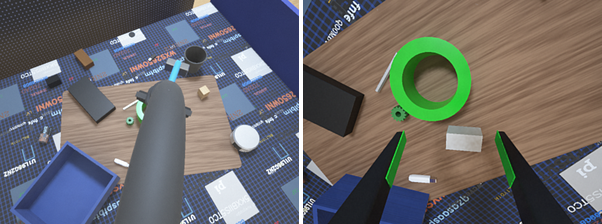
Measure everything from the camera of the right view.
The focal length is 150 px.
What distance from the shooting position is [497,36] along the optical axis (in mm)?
219

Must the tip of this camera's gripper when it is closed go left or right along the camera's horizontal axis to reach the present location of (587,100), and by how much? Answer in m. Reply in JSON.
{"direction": "right", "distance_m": 0.216}

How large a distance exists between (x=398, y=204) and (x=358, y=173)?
11.2 cm

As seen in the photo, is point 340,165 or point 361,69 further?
point 340,165

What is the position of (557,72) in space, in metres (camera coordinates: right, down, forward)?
(0.161, -0.061, 0.227)

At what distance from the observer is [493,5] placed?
20.9cm

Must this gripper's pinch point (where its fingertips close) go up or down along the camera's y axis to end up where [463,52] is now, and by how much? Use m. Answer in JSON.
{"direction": "up", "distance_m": 0.110}

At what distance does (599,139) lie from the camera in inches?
9.94

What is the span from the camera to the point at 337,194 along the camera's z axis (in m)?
0.27

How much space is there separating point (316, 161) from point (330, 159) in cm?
3.5

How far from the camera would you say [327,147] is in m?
0.30

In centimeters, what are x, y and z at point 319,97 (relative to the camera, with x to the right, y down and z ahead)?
(-21.9, -2.3, 24.4)

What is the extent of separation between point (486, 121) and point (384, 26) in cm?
22.2

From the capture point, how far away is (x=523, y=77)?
9.17 inches

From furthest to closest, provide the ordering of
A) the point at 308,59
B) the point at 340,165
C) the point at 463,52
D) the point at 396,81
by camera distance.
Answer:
the point at 340,165 > the point at 308,59 > the point at 463,52 > the point at 396,81

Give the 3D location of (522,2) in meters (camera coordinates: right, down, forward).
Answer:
(0.096, -0.151, 0.205)

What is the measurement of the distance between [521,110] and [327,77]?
33.1 cm

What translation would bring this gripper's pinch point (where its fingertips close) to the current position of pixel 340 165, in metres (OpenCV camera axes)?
(-0.234, 0.094, 0.191)

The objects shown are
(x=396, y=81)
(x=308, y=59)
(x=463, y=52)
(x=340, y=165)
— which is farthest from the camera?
(x=340, y=165)

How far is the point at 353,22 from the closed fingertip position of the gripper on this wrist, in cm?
24.7

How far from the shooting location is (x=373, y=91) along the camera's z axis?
258mm

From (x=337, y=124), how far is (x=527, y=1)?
352mm

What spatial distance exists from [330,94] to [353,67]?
58mm

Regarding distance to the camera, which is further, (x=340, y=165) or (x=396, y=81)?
(x=340, y=165)

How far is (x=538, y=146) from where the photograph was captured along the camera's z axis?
0.27 meters

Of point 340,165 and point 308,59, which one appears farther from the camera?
point 340,165

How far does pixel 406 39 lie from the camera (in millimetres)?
230
